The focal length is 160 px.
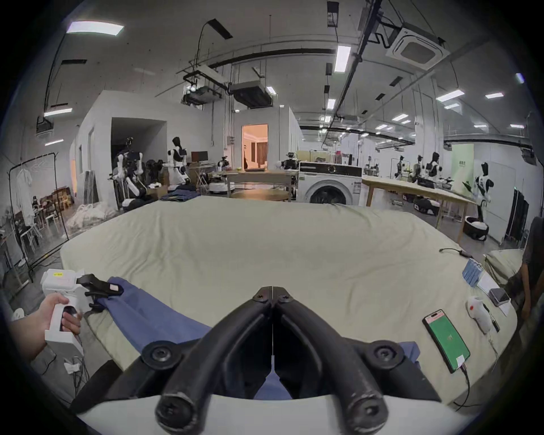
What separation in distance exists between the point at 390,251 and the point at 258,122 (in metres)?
6.622

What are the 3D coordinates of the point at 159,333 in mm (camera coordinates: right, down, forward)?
(-199, 205, 190)

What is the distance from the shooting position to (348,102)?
6.409 meters

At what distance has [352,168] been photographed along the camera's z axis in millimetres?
1267

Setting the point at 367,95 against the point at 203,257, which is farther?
the point at 367,95

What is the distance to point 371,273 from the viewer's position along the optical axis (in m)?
0.372

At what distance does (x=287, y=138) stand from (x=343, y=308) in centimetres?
640.1

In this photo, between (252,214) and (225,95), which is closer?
(252,214)

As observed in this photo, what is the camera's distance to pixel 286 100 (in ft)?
22.662

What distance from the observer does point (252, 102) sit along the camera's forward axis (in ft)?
16.190

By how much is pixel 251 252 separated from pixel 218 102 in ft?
22.313

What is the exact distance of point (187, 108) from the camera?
4297 mm

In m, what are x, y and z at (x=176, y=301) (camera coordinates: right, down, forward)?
(-0.206, 0.180, 0.275)

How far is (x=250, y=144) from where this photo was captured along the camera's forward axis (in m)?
6.179

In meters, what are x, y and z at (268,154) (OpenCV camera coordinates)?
(-0.156, -2.522, 6.113)

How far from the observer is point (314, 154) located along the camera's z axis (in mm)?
6730

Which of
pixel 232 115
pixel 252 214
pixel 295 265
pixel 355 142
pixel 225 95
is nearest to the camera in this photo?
pixel 295 265

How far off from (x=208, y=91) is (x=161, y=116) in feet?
5.920

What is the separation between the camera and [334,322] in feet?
0.815

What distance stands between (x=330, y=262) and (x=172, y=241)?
54.0cm

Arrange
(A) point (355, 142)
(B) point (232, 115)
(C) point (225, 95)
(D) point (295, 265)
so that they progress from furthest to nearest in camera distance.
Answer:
(A) point (355, 142) > (B) point (232, 115) > (C) point (225, 95) > (D) point (295, 265)

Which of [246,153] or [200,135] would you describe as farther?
[246,153]

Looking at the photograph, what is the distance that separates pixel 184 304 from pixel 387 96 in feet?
33.831
